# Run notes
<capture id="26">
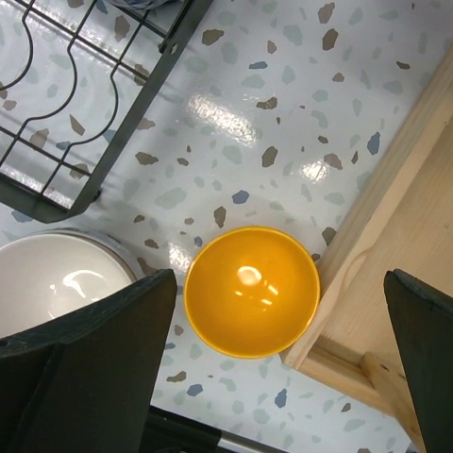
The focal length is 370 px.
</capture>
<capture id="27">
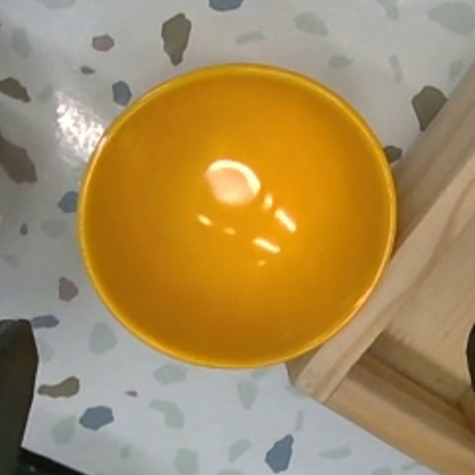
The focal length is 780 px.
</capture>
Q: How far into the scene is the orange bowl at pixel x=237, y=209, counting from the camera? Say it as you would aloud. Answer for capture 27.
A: Thirty centimetres
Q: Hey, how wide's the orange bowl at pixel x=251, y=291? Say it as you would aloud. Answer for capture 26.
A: Eleven centimetres
